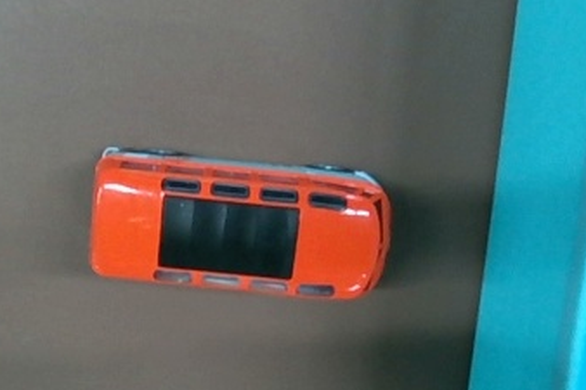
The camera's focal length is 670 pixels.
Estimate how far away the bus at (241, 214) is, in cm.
26.1
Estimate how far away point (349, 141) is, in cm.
29.8
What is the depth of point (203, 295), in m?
0.312
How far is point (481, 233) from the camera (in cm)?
30.5
